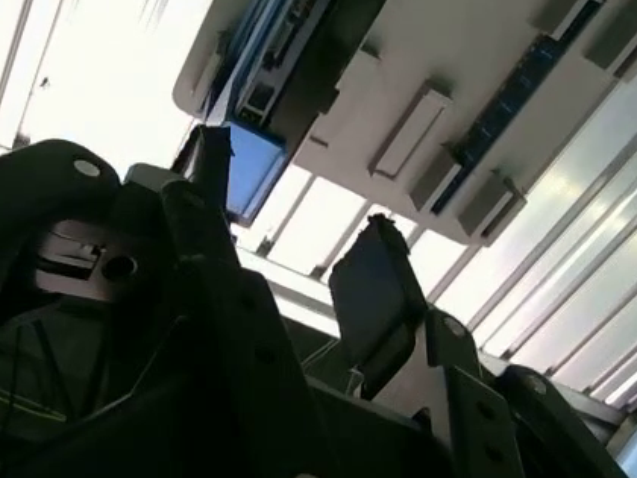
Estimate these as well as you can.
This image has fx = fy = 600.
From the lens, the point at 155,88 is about 323 millimeters away.
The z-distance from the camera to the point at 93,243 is 97 millimeters.
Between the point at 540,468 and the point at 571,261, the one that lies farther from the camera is the point at 571,261.
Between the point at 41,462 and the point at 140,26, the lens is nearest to the point at 41,462.
